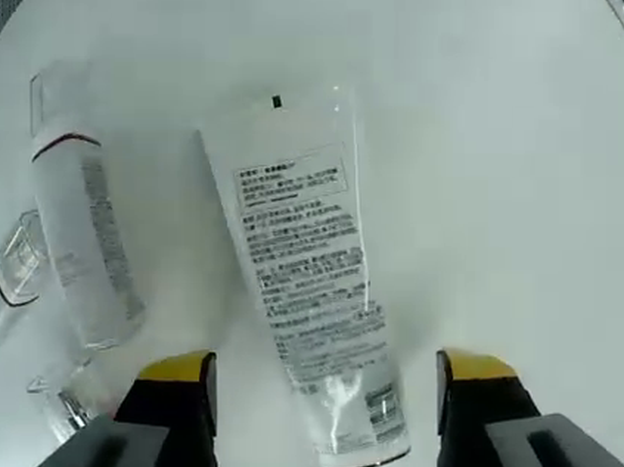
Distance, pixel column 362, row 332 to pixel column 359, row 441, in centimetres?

About 4.9 centimetres.

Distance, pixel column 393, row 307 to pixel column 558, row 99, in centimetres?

About 14.3 centimetres.

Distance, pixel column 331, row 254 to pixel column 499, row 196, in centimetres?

About 8.2 centimetres.

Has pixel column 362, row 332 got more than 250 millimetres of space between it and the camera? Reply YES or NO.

NO

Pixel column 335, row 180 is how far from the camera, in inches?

Depth: 4.4 inches.

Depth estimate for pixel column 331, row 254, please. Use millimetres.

The depth is 106 millimetres.

